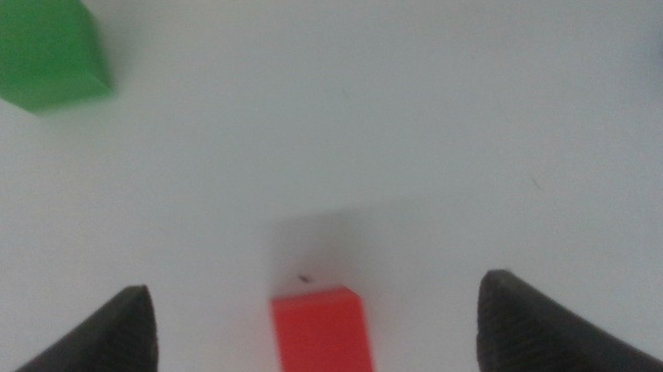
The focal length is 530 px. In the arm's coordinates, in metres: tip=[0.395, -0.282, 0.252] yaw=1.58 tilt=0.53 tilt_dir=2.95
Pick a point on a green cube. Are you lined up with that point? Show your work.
Green cube: pixel (41, 47)
Going straight down, the gripper lands at: (281, 277)
Gap right in the image ≈ -0.124 m
Gap up in the image ≈ 0.127 m
Image right, in the arm's axes = (cos(yaw), sin(yaw)) = (cos(1.58), sin(1.58)) = (-0.009, 1.000)
Image up, in the arm's axes = (-sin(yaw), cos(yaw)) = (-1.000, -0.009)
Move = gap right * image right + gap up * image up = -0.124 * (-0.009, 1.000) + 0.127 * (-1.000, -0.009) = (-0.126, -0.125) m
Target = tip + move = (0.395, -0.282) + (-0.126, -0.125) = (0.269, -0.407) m
Distance to move = sqrt((-0.126)^2 + (-0.125)^2) = 0.177 m
Lined up (within 0.02 m)? 0.177 >= 0.02, so no
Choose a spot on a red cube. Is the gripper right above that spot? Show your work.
Red cube: pixel (325, 341)
Going straight down, the gripper lands at: (281, 277)
Gap right in the image ≈ 0.018 m
Gap up in the image ≈ -0.029 m
Image right, in the arm's axes = (cos(yaw), sin(yaw)) = (cos(1.58), sin(1.58)) = (-0.009, 1.000)
Image up, in the arm's axes = (-sin(yaw), cos(yaw)) = (-1.000, -0.009)
Move = gap right * image right + gap up * image up = 0.018 * (-0.009, 1.000) + (-0.029) * (-1.000, -0.009) = (0.029, 0.018) m
Target = tip + move = (0.395, -0.282) + (0.029, 0.018) = (0.424, -0.264) m
Distance to move = sqrt(0.029^2 + 0.018^2) = 0.034 m
Lined up (within 0.02 m)? 0.034 >= 0.02, so no
